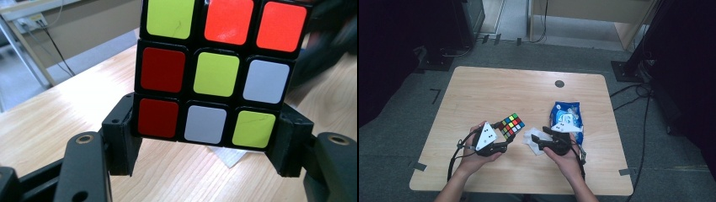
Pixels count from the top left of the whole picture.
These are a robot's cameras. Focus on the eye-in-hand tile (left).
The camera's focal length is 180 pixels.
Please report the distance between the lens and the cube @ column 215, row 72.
I'd say 7.4 centimetres.

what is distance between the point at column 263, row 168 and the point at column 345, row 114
Roughly 13.7 centimetres in a straight line.

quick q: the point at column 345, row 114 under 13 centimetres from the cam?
no

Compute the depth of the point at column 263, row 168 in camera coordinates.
Roughly 19.7 centimetres from the viewpoint.

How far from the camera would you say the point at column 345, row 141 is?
I'd estimate 6.5 centimetres.

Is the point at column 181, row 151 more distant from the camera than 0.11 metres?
yes

